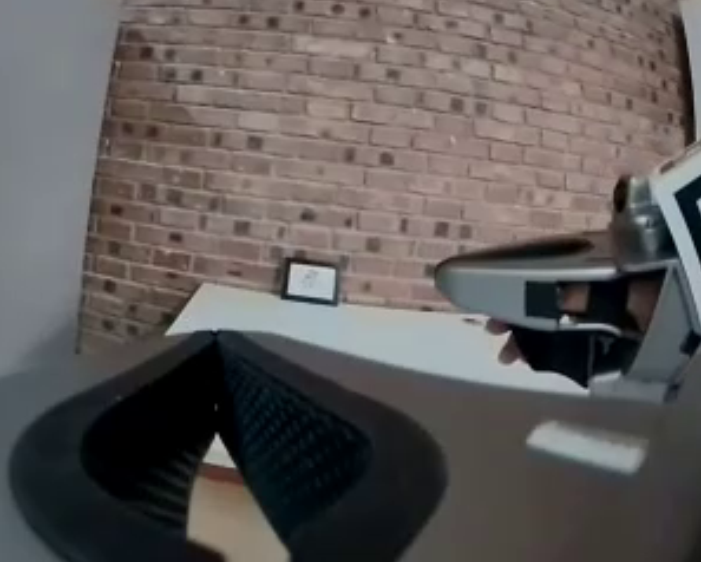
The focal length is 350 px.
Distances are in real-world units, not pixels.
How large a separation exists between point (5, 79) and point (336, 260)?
871 millimetres

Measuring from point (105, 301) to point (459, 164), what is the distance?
42.91 inches

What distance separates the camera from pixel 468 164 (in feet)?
3.350

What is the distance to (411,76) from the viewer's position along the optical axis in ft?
3.004

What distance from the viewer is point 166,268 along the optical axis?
0.901m

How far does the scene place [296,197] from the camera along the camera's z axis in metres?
0.928

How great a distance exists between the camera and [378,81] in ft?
2.942

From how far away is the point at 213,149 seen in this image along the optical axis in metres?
0.840

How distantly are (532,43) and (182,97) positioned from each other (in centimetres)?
109.7

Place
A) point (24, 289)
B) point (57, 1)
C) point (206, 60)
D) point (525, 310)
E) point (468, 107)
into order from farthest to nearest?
point (468, 107) > point (206, 60) > point (24, 289) > point (57, 1) > point (525, 310)

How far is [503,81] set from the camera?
98.8 centimetres

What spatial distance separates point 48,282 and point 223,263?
1.478 ft

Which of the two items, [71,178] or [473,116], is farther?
[473,116]

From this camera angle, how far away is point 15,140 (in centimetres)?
37.7

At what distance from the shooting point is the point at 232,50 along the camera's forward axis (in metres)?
0.776

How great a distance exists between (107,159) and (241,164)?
389 mm

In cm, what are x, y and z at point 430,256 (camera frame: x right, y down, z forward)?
(22.6, -6.4, 106.3)

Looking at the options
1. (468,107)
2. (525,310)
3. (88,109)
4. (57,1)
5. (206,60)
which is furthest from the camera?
(468,107)

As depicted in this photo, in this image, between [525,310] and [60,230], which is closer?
[525,310]

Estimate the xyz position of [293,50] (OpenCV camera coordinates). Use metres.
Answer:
(-0.118, -0.607, 0.817)

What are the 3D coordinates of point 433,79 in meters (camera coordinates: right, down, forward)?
(0.266, -0.540, 0.932)

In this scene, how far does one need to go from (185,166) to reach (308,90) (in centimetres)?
39.7

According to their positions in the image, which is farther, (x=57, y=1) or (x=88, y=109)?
(x=88, y=109)
